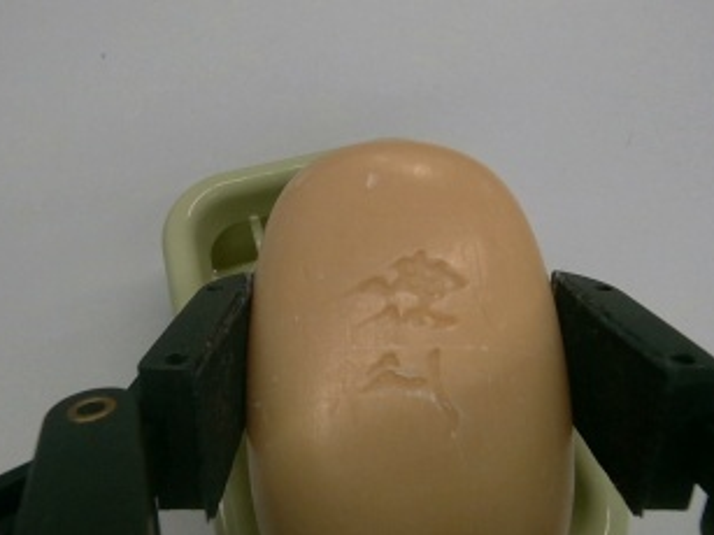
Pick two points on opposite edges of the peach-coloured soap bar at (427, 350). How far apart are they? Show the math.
Actual size ≈ 5.1 cm
Opposite edges: (252, 350), (561, 350)
Apparent size = 561 - 252 = 309 px
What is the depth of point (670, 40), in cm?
22.5
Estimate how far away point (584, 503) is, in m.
0.107
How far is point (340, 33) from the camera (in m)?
0.218
